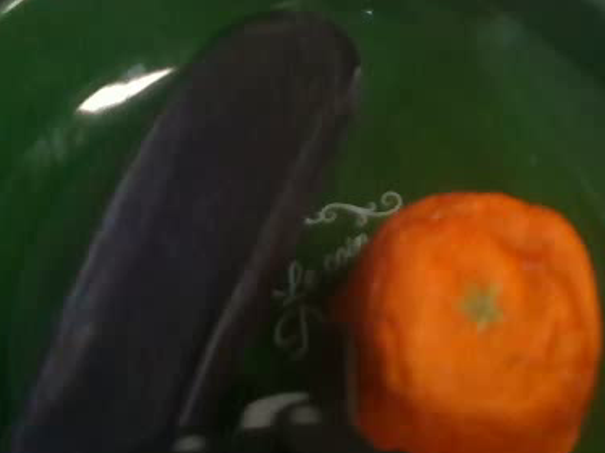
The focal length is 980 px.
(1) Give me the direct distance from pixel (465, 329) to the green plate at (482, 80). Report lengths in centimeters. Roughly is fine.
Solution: Around 11 cm.
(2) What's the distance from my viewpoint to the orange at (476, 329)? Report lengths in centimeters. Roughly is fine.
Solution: Around 17 cm.
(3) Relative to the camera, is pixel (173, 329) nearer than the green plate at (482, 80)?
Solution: Yep.
